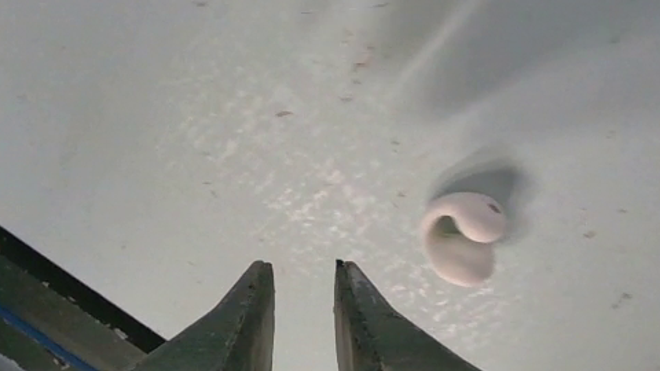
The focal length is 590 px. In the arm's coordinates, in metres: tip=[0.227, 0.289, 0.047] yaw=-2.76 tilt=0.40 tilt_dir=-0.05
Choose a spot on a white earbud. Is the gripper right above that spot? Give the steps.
White earbud: pixel (465, 221)
Spot straight below the gripper: (347, 188)
Offset right in the picture ~ 0.035 m
Offset up in the picture ~ 0.000 m
Picture right, in the arm's axes = (cos(yaw), sin(yaw)) = (cos(-2.76), sin(-2.76)) = (-0.928, -0.372)
Picture up, in the arm's axes = (-sin(yaw), cos(yaw)) = (0.372, -0.928)
Move = offset right * picture right + offset up * picture up = 0.035 * (-0.928, -0.372) + 0.000 * (0.372, -0.928) = (-0.032, -0.013) m
Target = tip + move = (0.227, 0.289) + (-0.032, -0.013) = (0.195, 0.276) m
Length of the move = sqrt((-0.032)**2 + (-0.013)**2) = 0.035 m
Lined up (within 0.02 m)? 0.035 >= 0.02, so no
